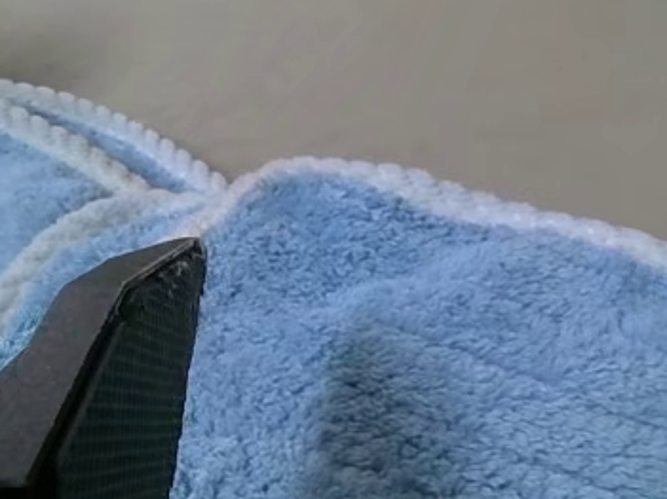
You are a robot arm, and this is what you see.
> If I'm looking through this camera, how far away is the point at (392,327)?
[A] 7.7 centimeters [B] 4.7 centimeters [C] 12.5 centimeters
[C]
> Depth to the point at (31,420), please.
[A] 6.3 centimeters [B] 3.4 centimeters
[A]
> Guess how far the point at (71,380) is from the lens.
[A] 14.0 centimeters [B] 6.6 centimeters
[B]
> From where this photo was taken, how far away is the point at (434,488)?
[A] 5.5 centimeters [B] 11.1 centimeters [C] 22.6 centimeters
[B]
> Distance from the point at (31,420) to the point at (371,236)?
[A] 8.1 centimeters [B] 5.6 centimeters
[A]
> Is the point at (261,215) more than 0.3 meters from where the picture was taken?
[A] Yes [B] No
[B]
